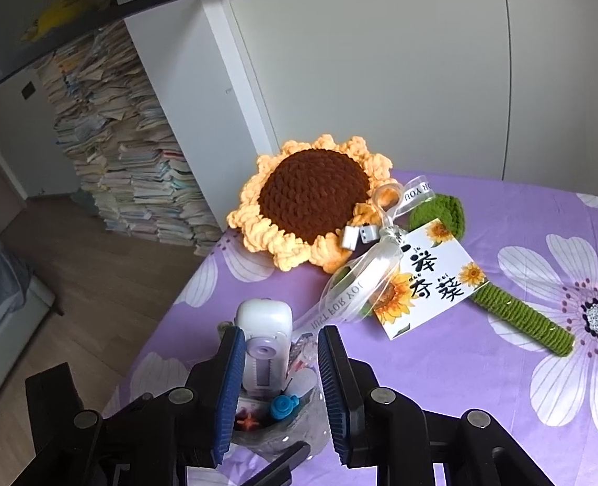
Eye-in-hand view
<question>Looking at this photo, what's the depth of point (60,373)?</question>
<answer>about 0.116 m</answer>
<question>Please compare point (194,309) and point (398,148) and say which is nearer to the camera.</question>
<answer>point (194,309)</answer>
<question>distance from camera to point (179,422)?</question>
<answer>about 0.065 m</answer>
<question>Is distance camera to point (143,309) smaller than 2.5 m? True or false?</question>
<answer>true</answer>
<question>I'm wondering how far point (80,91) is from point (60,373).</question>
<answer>about 1.182 m</answer>
